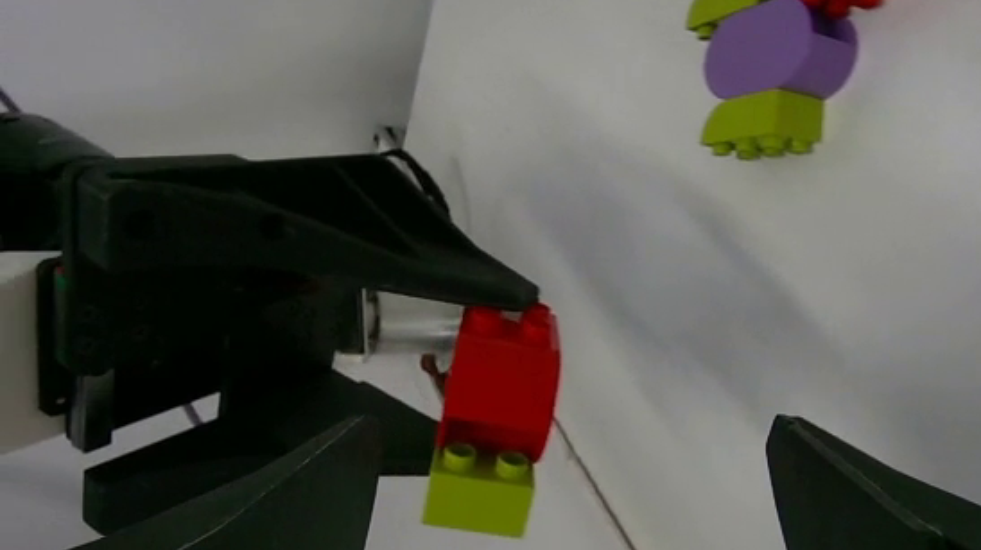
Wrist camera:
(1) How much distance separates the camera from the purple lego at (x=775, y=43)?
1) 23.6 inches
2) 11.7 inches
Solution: 2
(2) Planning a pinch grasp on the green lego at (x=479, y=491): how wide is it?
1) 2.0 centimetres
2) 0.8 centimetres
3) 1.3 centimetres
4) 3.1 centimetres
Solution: 4
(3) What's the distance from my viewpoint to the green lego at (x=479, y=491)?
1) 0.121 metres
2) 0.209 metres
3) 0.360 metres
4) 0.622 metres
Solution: 2
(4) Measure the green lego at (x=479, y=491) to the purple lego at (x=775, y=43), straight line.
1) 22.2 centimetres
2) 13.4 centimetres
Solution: 1
